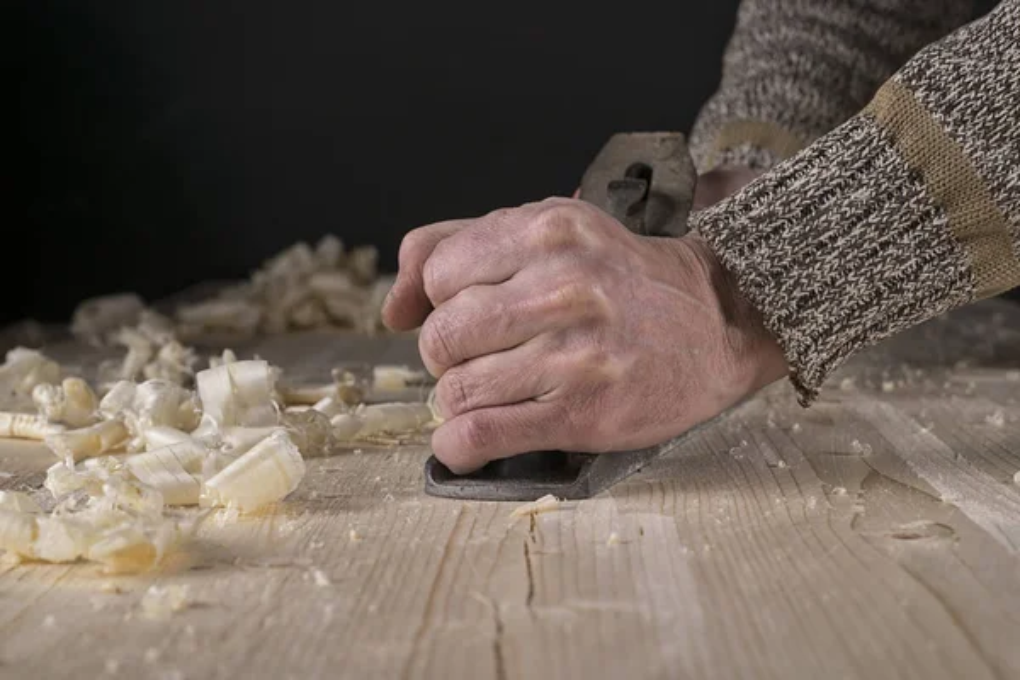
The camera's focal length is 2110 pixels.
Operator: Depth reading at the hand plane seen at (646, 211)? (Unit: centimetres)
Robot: Somewhere near 70.4 cm.
